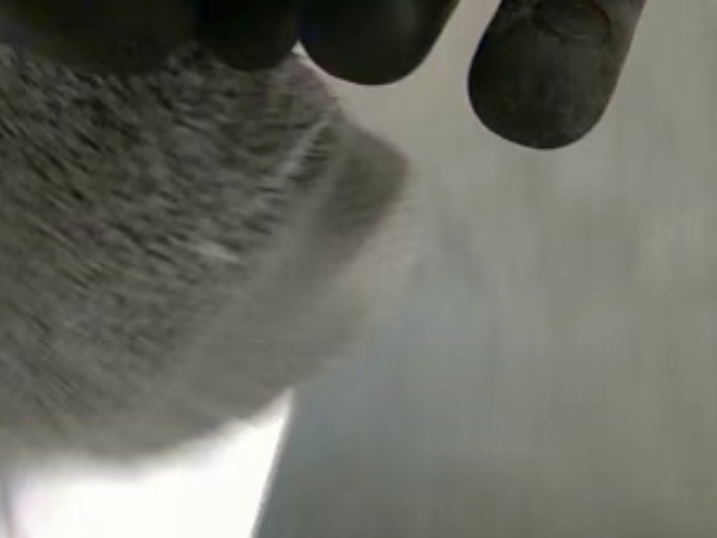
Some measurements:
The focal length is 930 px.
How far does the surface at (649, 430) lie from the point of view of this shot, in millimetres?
~805 mm

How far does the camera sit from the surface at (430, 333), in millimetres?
~786 mm

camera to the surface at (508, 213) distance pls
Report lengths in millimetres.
~717 mm

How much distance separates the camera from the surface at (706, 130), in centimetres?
~66.3 cm

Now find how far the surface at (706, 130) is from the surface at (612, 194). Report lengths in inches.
~3.0 in

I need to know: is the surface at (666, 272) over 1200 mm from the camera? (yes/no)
no

